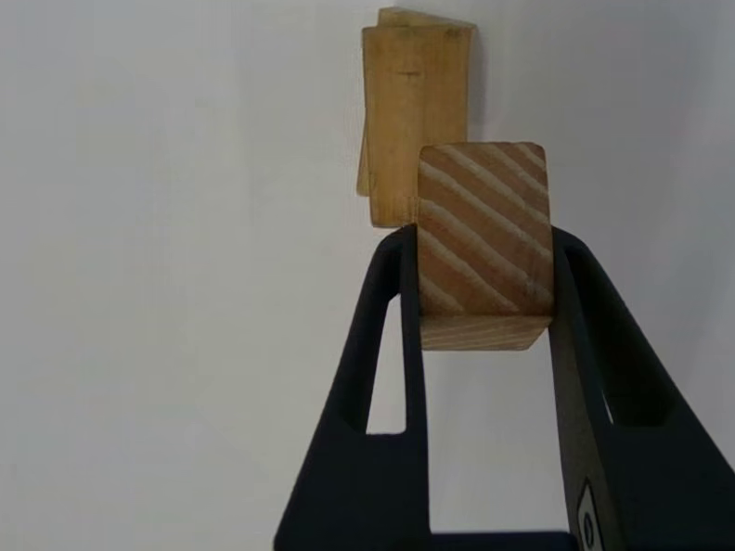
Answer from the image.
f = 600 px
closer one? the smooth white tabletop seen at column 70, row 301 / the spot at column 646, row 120 Pretty sure it's the spot at column 646, row 120.
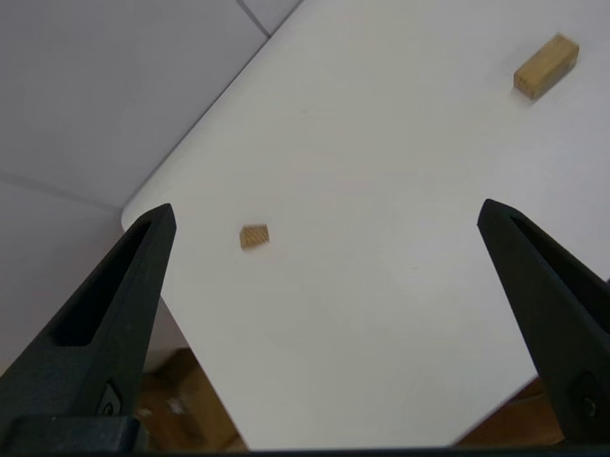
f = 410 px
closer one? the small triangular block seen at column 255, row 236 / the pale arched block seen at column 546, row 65 Pretty sure it's the pale arched block.
